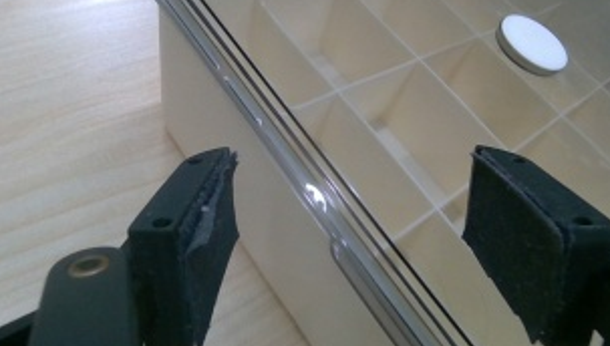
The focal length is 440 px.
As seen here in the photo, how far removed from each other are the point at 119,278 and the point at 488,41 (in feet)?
0.793

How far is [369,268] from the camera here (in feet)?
0.355

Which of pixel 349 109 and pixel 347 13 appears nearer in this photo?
pixel 349 109

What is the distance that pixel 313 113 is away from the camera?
0.183 metres

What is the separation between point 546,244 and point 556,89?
0.683 ft

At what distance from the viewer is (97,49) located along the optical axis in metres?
0.220

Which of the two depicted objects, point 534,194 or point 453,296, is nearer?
point 534,194

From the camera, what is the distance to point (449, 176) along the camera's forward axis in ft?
0.745

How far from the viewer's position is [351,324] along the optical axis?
13.6cm

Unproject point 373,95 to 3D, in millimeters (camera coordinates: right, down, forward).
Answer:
(34, -38, 214)

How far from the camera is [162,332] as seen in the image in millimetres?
74

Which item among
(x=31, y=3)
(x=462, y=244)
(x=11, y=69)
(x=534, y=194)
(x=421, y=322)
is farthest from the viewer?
(x=31, y=3)

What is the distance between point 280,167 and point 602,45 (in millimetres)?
269

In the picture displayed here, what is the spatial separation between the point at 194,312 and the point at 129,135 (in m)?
0.146

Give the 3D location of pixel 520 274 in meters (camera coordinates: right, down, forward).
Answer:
(0.040, 0.019, 0.080)

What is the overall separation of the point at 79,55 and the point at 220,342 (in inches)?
6.07

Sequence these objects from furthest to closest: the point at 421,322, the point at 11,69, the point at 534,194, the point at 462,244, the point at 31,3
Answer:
1. the point at 31,3
2. the point at 11,69
3. the point at 462,244
4. the point at 421,322
5. the point at 534,194

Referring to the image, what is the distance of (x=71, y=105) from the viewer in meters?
0.200

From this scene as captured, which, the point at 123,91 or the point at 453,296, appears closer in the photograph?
the point at 453,296

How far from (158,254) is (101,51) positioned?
18.7 cm

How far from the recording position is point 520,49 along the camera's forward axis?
7.56 inches

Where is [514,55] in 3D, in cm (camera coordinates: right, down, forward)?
(9.4, -5.3, 19.2)

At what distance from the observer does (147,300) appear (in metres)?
0.072
